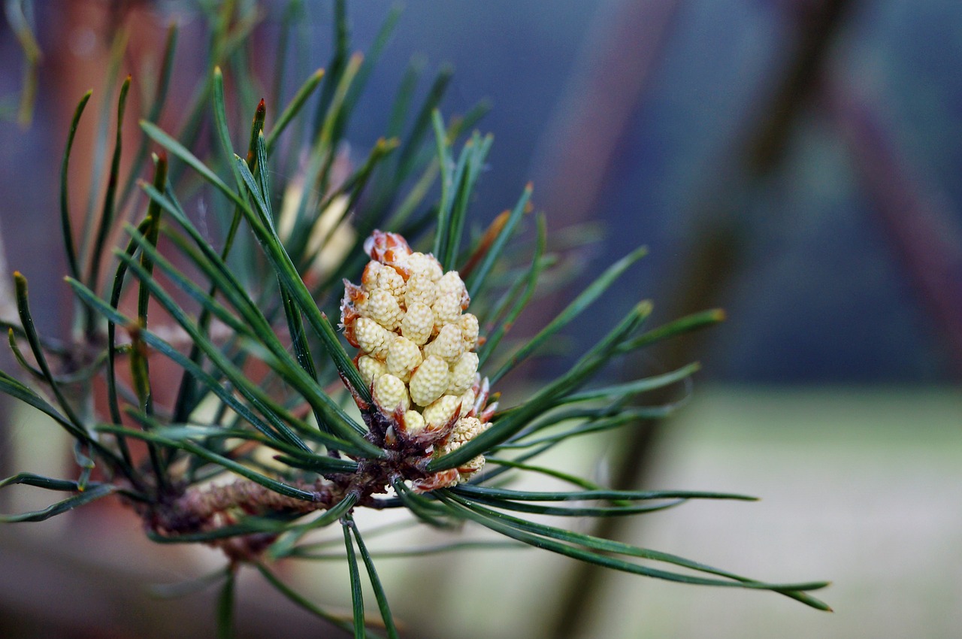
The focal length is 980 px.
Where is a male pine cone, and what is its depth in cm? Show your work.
Pixel: (418, 346)
Edge pixels: (375, 231), (466, 480)
Size in pixels = sqrt((466 - 375)^2 + (480 - 231)^2) = 265 px
Actual size ≈ 3.3 cm
Distance from the camera = focal length * actual size / size in pixels = 980 * 3.3 / 265 = 12.2 cm
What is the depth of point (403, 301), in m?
0.124
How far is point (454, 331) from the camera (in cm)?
12.0
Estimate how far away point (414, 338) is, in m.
0.122
